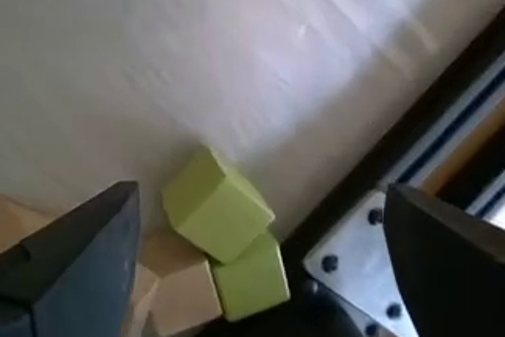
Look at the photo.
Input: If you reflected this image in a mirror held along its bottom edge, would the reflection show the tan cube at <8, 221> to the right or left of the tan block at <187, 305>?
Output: Left
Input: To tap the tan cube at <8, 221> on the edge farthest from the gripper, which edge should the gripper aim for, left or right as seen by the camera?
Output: Left
